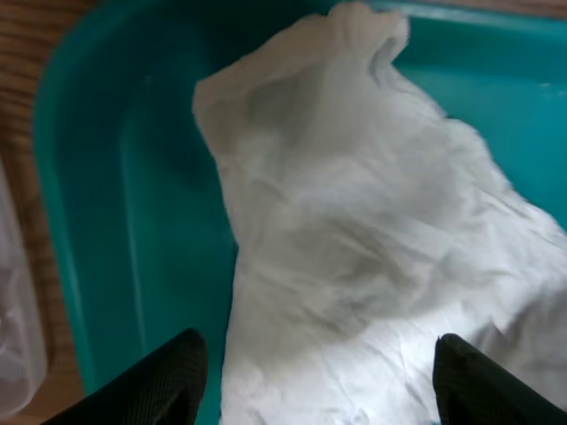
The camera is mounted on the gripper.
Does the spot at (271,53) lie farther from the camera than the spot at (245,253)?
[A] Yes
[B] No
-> [B] No
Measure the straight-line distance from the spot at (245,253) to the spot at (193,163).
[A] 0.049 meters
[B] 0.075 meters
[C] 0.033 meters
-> [C] 0.033 meters
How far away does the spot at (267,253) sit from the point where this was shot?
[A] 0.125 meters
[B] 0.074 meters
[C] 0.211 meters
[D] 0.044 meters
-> [A] 0.125 meters
